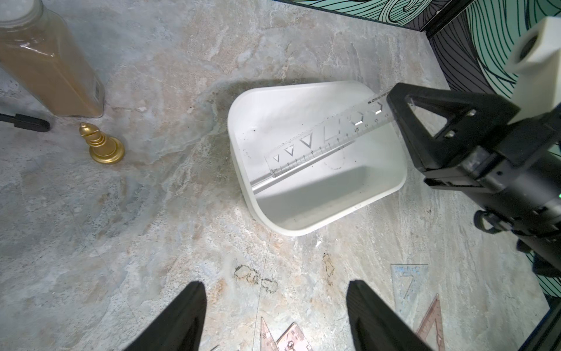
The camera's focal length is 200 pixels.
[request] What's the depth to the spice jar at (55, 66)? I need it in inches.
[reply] 6.0in
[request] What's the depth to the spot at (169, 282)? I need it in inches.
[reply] 8.0in
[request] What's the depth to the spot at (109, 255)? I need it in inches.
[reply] 7.6in
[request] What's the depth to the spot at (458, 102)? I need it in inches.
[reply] 6.8in
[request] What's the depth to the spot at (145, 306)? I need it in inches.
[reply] 7.6in
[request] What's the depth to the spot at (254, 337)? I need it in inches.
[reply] 8.6in
